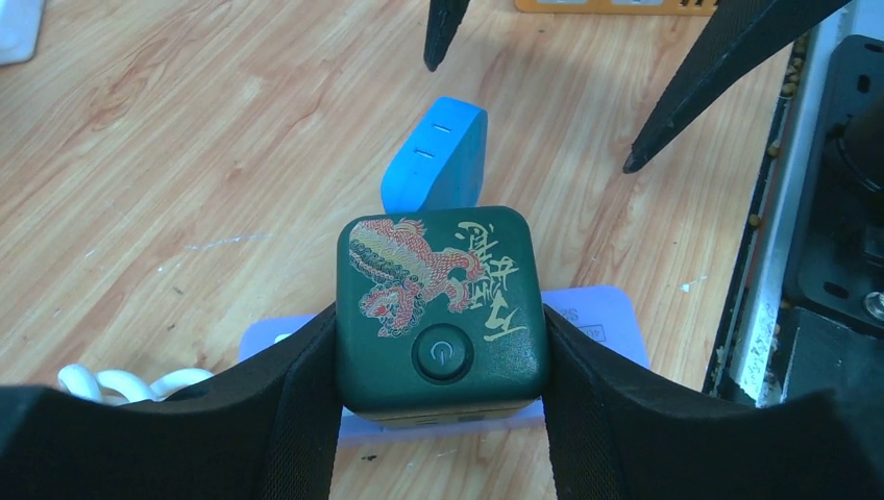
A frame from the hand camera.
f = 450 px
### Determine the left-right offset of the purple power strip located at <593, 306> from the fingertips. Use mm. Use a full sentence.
The left/right gap between the gripper fingers and the purple power strip located at <593, 306> measures 58 mm to the right.

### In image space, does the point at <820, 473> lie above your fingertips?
No.

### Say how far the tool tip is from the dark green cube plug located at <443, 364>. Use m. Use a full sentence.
From the end effector fingertips to the dark green cube plug located at <443, 364> it is 0.044 m.

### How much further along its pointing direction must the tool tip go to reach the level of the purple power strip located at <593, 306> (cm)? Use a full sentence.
Moving straight along its axis, the tool tip reaches the level of the purple power strip located at <593, 306> after 2.0 cm.

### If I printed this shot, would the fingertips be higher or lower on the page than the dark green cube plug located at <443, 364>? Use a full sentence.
In the shot, the fingertips appear higher than the dark green cube plug located at <443, 364>.

